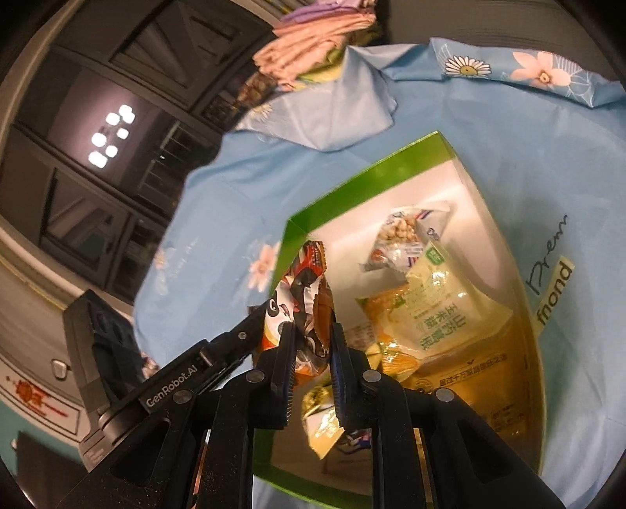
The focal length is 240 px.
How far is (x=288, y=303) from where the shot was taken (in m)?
0.13

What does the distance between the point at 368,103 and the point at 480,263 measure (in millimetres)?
349

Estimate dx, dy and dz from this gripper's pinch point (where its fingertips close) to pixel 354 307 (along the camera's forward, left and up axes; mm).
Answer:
(103, -42, -4)

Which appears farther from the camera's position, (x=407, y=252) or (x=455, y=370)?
(x=407, y=252)

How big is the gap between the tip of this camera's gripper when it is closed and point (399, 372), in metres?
0.06

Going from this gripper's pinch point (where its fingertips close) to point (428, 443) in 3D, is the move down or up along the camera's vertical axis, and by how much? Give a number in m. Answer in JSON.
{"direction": "down", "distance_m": 0.018}

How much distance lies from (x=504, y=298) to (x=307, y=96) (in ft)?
1.66

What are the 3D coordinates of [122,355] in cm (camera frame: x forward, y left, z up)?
(11.8, 12.7, -6.0)

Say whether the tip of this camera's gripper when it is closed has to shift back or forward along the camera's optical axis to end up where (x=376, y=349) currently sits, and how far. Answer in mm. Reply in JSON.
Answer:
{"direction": "forward", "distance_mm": 36}

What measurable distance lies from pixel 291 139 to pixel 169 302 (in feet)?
1.98

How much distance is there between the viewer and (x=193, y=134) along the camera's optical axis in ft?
3.24

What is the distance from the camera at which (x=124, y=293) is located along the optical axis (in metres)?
1.23

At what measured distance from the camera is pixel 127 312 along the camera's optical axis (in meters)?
1.22

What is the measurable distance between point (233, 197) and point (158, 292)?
418 mm

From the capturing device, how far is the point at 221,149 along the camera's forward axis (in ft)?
1.79

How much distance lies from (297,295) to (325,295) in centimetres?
1.5

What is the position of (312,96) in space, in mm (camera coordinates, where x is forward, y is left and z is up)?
(417, -2, 357)

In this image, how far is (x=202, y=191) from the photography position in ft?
1.93

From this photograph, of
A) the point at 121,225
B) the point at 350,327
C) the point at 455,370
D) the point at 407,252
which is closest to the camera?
the point at 455,370

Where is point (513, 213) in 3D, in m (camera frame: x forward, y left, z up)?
(0.144, -0.168, 0.044)

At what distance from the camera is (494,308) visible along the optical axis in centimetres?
11.2

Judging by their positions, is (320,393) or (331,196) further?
(331,196)

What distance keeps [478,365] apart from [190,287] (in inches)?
27.91

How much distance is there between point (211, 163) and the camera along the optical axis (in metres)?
0.56

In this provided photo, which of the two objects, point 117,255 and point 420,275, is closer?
point 420,275

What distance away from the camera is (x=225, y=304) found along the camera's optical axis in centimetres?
49.9

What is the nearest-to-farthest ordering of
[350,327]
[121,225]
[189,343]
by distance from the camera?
[350,327] → [189,343] → [121,225]
